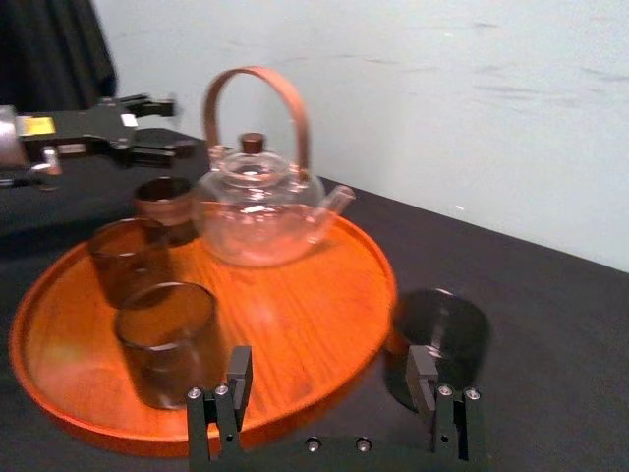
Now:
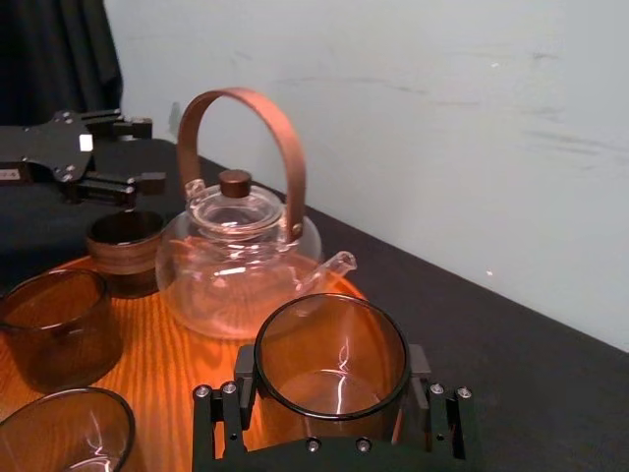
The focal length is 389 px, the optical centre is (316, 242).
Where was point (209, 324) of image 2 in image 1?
[242, 254]
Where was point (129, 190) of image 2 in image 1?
[170, 153]
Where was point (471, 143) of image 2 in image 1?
[435, 100]
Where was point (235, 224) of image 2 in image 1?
[255, 173]
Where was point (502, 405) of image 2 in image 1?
[470, 292]
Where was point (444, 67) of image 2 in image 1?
[409, 40]
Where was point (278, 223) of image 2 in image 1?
[288, 170]
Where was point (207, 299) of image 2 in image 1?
[238, 234]
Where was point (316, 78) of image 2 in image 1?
[303, 57]
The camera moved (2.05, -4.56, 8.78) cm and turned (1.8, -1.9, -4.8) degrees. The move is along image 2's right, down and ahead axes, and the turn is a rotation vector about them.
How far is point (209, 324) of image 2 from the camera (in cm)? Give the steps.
Same point in image 1: (242, 254)
Lens distortion: small
Corrected for the turn = (242, 254) rotated by (-1.8, 1.9, 4.8) degrees = (254, 260)
Parallax in y = 260 - 324 = -64 px
Pixels from centre = 260 - 242 = 18 px
Depth = (focal length × move down - pixels from centre × move ahead) / parallax = (389 × (-4.56) - 18 × 8.78) / (-64) = (-1773.84 - 158.04) / (-64) = -1931.88 / (-64) = 30.2 cm
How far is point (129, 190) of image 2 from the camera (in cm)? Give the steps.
Same point in image 1: (170, 153)
Lens distortion: small
Corrected for the turn = (170, 153) rotated by (-1.8, 1.9, 4.8) degrees = (193, 156)
Parallax in x = 193 - 129 = 64 px
Pixels from centre = 193 - 316 = -123 px
Depth = (focal length × move right - pixels from centre × move ahead) / parallax = (389 × 2.05 - (-123) × 8.78) / 64 = (797.45 - (-1079.94)) / 64 = 1877.39 / 64 = 29.3 cm
